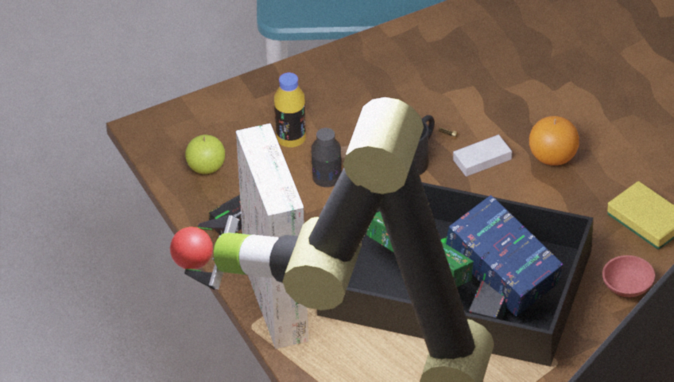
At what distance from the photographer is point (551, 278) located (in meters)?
4.81

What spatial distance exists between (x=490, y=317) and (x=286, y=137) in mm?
537

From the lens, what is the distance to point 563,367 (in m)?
4.77

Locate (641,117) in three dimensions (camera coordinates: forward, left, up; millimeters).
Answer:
(5158, -511, 123)

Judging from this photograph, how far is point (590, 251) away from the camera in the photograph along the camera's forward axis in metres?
4.93

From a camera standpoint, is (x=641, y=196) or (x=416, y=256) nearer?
(x=416, y=256)

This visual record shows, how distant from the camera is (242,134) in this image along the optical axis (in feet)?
15.47

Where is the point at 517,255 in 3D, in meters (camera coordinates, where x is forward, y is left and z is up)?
(4.804, -0.281, -0.101)

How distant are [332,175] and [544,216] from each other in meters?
0.37

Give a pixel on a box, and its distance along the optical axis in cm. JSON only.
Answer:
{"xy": [505, 255], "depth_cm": 480.3}

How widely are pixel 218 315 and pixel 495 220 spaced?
40.00 inches

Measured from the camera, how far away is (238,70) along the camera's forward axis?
6.19 metres

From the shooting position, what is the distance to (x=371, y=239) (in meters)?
4.96

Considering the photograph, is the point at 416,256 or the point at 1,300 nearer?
the point at 416,256

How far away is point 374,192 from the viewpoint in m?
4.30

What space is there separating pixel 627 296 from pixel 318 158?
56.0 cm

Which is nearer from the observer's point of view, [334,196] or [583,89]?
[334,196]

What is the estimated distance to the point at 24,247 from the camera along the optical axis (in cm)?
585.2
